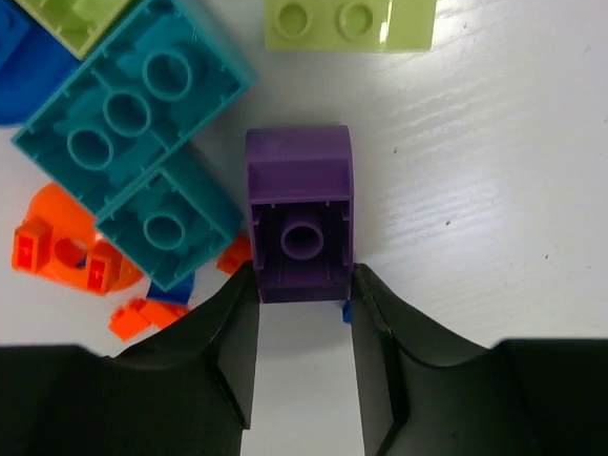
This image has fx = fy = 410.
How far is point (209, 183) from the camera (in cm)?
13.5
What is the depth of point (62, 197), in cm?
13.9
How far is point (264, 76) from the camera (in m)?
0.128
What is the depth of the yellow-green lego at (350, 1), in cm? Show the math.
Actual size ≈ 4.5 cm
Edge pixels: (265, 1), (436, 1)
Size in the image = 436 - 265 = 171 px
Depth = focal length · actual size / size in the image = 410 · 4.5 / 171 = 10.8 cm
